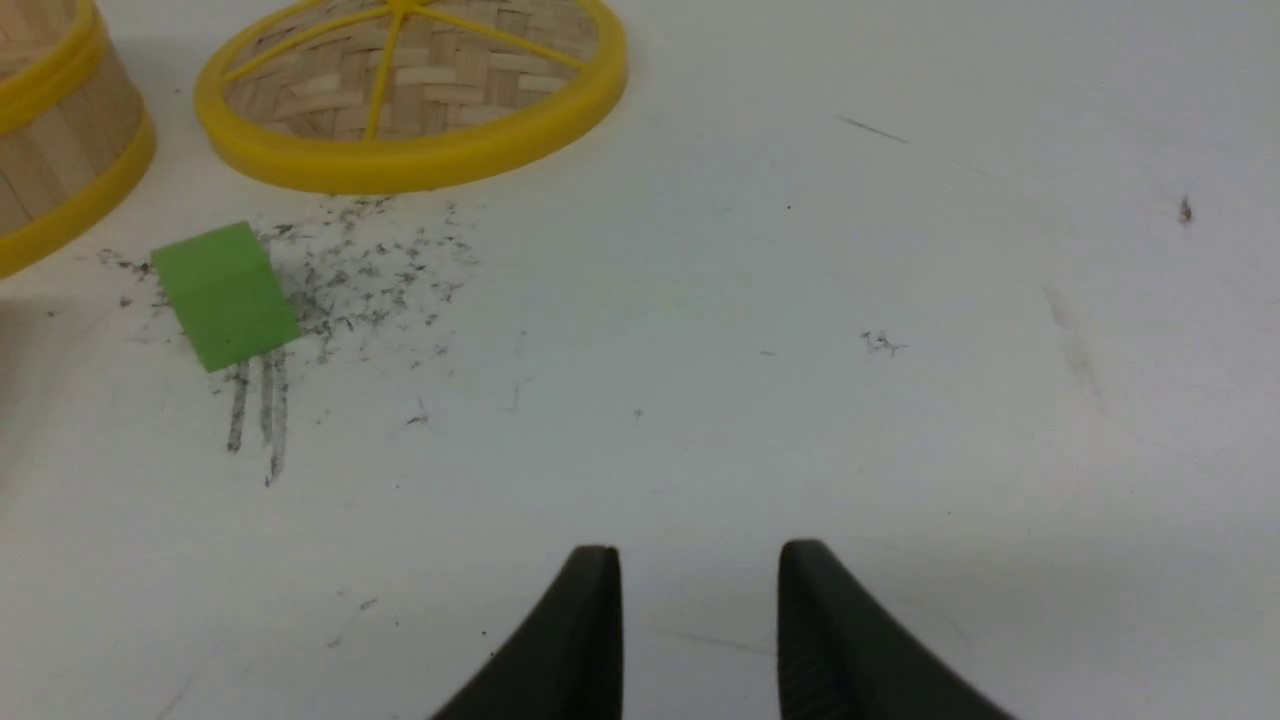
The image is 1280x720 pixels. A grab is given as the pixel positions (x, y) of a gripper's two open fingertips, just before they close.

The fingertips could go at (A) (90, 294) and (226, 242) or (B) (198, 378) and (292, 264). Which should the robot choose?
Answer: B

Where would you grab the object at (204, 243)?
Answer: [[154, 345], [313, 289]]

